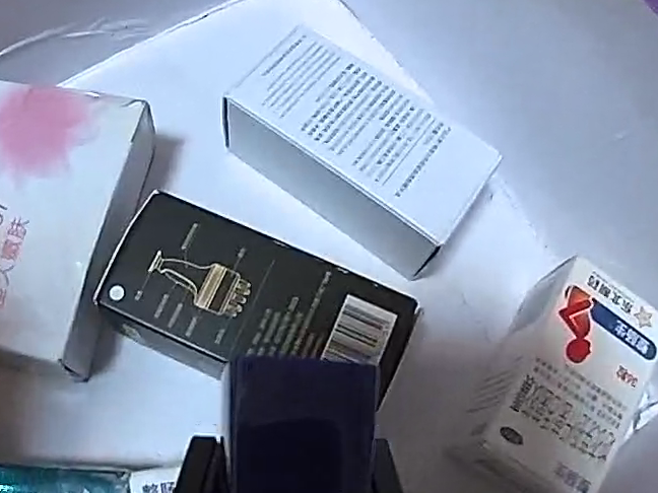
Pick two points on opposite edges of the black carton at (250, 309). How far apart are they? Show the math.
True span ≈ 8.0 cm
Edge pixels: (117, 252), (394, 371)
Apparent span = sqrt((394 - 117)^2 + (371 - 252)^2) = 301 px
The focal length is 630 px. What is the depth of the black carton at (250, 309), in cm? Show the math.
Distance from the camera = focal length * true span / apparent span = 630 * 8.0 / 301 = 16.7 cm
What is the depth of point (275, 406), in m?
0.089
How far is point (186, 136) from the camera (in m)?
0.218
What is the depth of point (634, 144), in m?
0.160
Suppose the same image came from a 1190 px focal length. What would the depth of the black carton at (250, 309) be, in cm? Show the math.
Distance from the camera = focal length * true span / apparent span = 1190 * 8.0 / 301 = 31.6 cm
